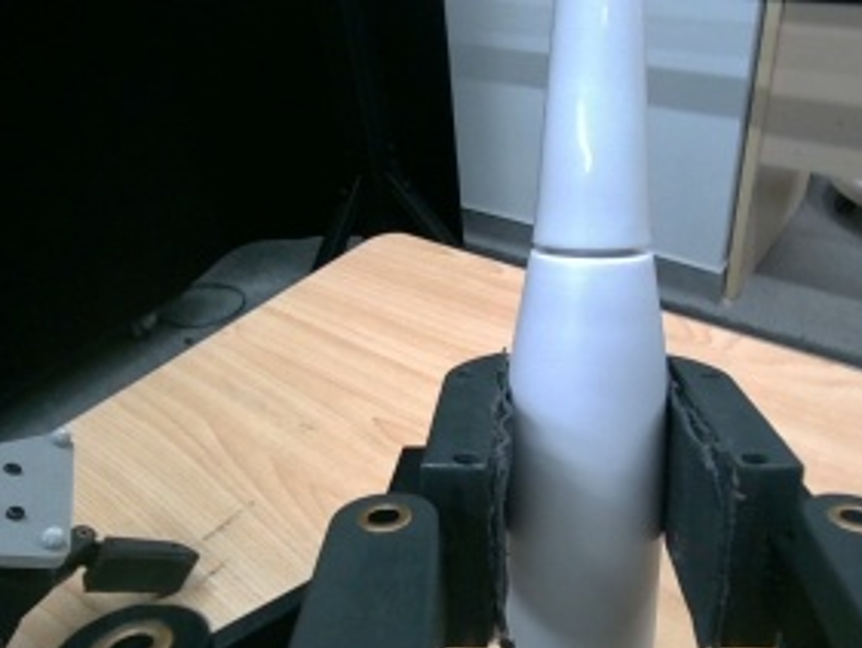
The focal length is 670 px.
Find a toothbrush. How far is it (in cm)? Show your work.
Pixel: (584, 400)
Endpoints: (510, 366), (663, 370)
Span in the image = √((663 - 510)² + (370 - 366)²) = 153 px
Physical span ≈ 2.1 cm
Distance from the camera = focal length · physical span / span in the image = 670 · 2.1 / 153 = 9.2 cm
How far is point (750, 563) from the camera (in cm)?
7.5
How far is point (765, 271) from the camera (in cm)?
154.8
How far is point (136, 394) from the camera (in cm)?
42.0
